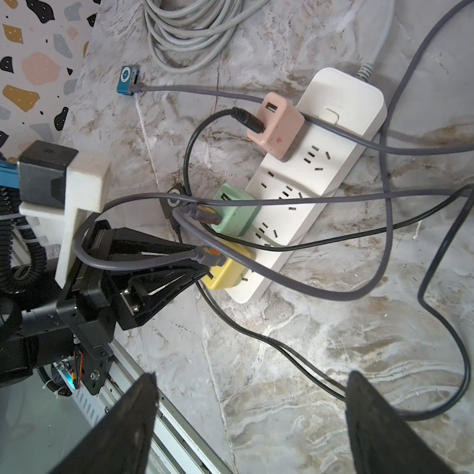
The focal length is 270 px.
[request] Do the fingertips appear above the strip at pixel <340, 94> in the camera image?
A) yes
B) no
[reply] B) no
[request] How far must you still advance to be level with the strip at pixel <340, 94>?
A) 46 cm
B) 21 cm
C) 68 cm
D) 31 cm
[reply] B) 21 cm
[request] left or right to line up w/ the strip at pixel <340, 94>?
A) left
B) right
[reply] B) right
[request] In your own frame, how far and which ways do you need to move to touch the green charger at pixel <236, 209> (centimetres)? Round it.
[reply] left by 2 cm / up by 0 cm / forward by 16 cm
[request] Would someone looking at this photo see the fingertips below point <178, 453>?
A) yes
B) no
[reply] B) no
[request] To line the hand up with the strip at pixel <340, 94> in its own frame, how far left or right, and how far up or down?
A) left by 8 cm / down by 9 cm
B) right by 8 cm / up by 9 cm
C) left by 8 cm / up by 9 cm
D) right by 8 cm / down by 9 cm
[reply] B) right by 8 cm / up by 9 cm
